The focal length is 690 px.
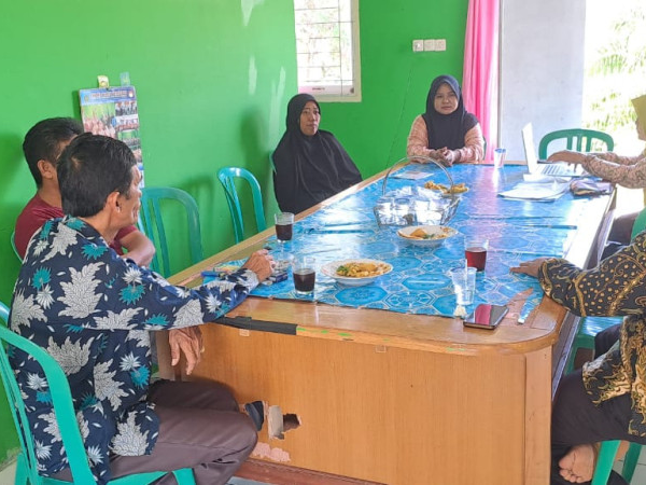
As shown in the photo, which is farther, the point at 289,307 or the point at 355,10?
the point at 355,10

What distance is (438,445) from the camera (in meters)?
1.76

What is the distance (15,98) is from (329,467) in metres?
1.69

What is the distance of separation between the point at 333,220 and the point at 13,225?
1.15m

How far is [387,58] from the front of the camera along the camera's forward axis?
5384 millimetres

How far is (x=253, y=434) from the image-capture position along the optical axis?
5.74 feet

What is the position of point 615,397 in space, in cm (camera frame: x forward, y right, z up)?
(168, 72, -38)

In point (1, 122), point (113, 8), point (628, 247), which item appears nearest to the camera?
point (628, 247)

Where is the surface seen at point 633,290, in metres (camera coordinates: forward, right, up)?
(1.54, 0.70, -0.11)

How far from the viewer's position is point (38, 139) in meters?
2.31

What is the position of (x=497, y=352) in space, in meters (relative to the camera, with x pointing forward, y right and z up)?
(1.47, 0.38, -0.24)

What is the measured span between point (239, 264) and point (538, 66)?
3.70 metres

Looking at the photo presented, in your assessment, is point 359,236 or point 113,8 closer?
point 359,236

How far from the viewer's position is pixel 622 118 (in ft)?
18.7

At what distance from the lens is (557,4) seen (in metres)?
4.88

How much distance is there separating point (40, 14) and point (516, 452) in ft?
7.28

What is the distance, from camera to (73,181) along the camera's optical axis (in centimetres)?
164

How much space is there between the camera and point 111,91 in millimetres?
2933

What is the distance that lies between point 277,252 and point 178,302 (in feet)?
2.25

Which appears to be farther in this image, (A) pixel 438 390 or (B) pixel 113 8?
(B) pixel 113 8

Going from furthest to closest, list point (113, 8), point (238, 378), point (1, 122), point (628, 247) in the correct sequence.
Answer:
point (113, 8) → point (1, 122) → point (238, 378) → point (628, 247)

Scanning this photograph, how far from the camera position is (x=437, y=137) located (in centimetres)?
422

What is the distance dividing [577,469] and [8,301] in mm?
1972
